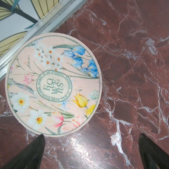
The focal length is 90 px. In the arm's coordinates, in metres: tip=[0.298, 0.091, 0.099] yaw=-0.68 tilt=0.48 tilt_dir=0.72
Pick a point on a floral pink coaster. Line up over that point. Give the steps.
Floral pink coaster: at (53, 83)
Where the gripper would land: (87, 112)
Gap right in the picture ≈ -0.064 m
Gap up in the picture ≈ 0.052 m
Picture right, in the arm's axes = (cos(yaw), sin(yaw)) = (cos(-0.68), sin(-0.68)) = (0.778, -0.629)
Picture up, in the arm's axes = (-sin(yaw), cos(yaw)) = (0.629, 0.778)
Move = gap right × picture right + gap up × picture up = -0.064 × (0.778, -0.629) + 0.052 × (0.629, 0.778) = (-0.017, 0.081) m
New position = tip + move = (0.298, 0.091) + (-0.017, 0.081) = (0.281, 0.172) m
Distance to move = √((-0.017)² + 0.081²) = 0.083 m
Already lined up (within 0.02 m)? 0.083 ≥ 0.02, so no
